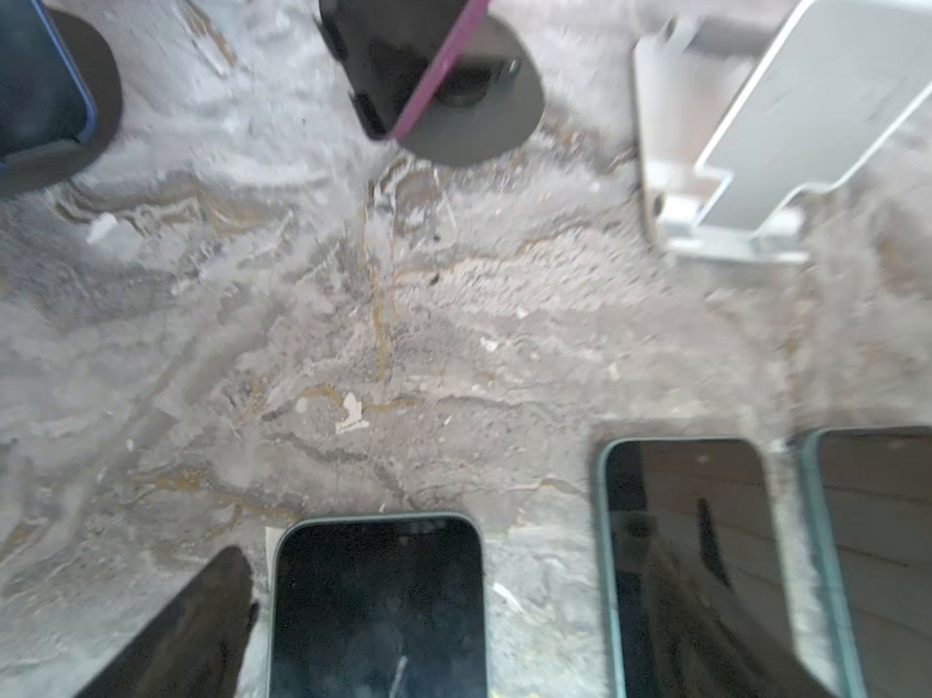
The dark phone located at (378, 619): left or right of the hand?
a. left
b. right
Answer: a.
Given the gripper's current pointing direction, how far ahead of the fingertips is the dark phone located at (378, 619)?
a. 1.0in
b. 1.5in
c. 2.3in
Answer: b.
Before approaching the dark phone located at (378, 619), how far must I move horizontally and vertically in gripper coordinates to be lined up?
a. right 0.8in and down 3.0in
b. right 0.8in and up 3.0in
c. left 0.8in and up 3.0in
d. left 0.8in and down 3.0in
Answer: d.
